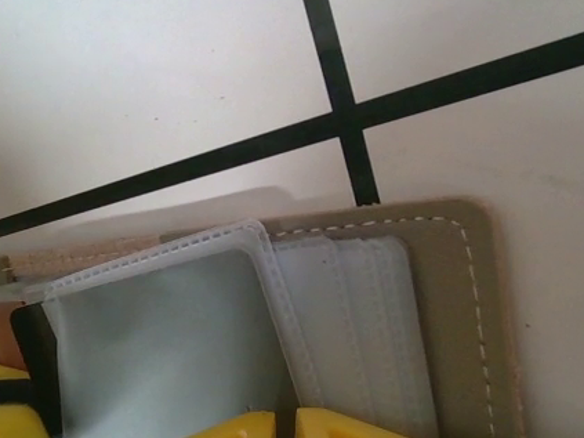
### Looking at this photo, what's the depth of the spot at pixel (316,217)? Roughly is fine. Don't use digits.
nine centimetres

### Is the spot at pixel (546,412) nearer than 5 centimetres to the camera or not?
no

### distance camera the spot at pixel (337,203)
Roughly is fine. Don't use digits.
nine centimetres

### Would you say the spot at pixel (206,241) sits under 6.5 centimetres away from the camera?
no

